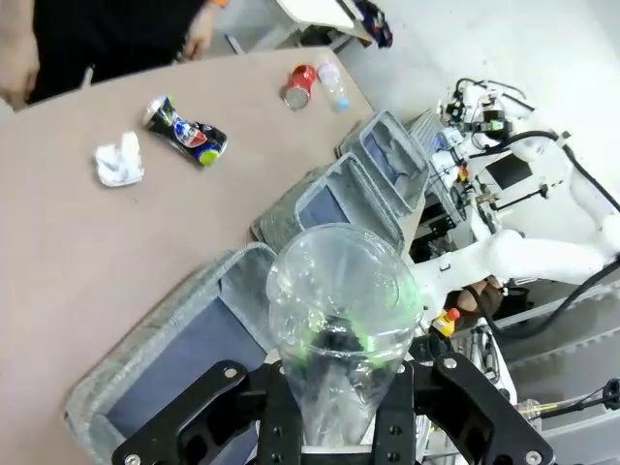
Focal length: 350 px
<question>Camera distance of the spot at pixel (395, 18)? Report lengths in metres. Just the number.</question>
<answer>2.969</answer>
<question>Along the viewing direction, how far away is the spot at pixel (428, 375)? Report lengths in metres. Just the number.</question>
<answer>0.110</answer>
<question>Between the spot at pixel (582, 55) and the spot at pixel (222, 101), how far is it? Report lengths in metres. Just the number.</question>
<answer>3.519</answer>
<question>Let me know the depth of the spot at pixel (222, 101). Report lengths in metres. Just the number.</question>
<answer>0.552</answer>
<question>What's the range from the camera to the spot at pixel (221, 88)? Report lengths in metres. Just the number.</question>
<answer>0.559</answer>
